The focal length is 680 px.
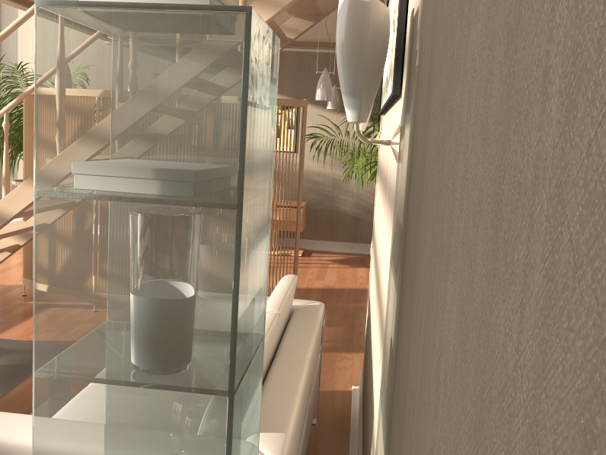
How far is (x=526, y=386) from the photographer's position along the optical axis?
313mm

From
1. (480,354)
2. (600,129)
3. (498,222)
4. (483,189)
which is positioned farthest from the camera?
(483,189)

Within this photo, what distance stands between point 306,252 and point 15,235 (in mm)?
3901

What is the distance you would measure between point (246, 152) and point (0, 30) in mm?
8435

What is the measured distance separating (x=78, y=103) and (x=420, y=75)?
21.9 inches

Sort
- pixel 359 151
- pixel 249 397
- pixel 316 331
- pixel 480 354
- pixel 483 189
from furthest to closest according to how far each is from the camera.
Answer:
pixel 359 151, pixel 316 331, pixel 249 397, pixel 483 189, pixel 480 354

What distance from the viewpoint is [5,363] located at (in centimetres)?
302

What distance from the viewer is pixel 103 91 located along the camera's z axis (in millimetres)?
1091

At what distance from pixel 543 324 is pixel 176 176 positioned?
87 centimetres

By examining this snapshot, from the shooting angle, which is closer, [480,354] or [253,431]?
[480,354]

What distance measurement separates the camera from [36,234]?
1.13m

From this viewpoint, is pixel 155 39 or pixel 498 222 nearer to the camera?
pixel 498 222

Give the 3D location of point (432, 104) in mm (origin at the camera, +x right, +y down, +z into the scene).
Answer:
(161, -154, 847)

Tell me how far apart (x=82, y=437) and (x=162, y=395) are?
17 centimetres

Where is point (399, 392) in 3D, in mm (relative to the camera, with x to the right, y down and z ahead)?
(149, 255, 1056)

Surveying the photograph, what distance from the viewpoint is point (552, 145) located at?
0.97 ft

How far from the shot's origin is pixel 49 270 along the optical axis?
1141mm

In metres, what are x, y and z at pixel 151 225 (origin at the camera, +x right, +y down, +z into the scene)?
(-0.25, 0.00, 1.11)

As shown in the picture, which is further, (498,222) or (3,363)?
(3,363)

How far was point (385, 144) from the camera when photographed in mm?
1405

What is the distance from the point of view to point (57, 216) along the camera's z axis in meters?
1.13

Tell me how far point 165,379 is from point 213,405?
0.31 feet

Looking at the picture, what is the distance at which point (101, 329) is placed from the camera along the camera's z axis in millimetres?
1146
